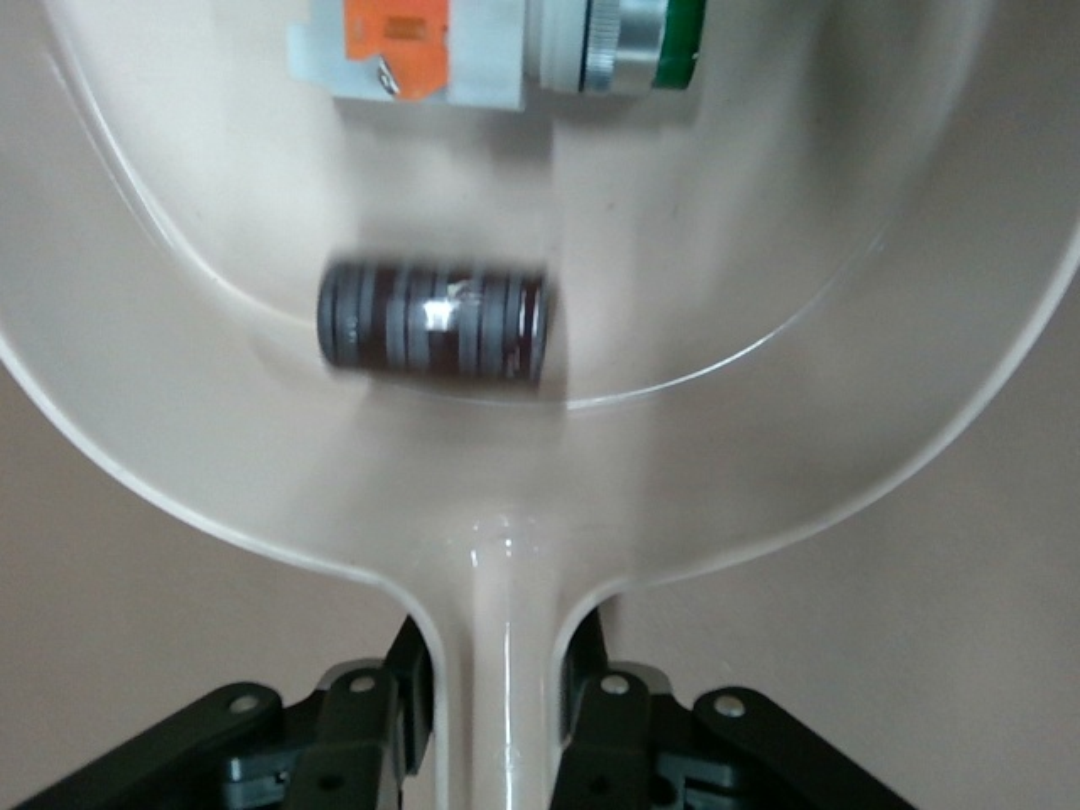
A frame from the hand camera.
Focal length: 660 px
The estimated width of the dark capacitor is 28 mm.
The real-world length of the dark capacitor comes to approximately 56 mm.
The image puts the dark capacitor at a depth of 158 mm.
